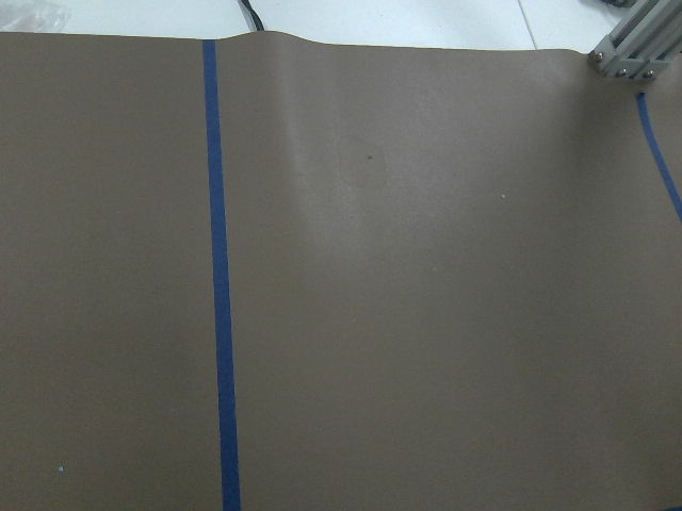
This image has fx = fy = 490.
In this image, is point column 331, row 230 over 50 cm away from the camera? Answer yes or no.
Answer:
No
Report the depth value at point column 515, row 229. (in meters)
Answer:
Its depth is about 0.396 m.
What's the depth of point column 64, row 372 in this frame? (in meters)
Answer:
Around 0.297 m.
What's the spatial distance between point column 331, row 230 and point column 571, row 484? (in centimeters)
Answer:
About 23.8 cm, straight-line.
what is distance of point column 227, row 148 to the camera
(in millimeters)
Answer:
Somewhere near 374 mm.
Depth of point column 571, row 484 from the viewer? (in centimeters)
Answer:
32.8 cm from the camera.
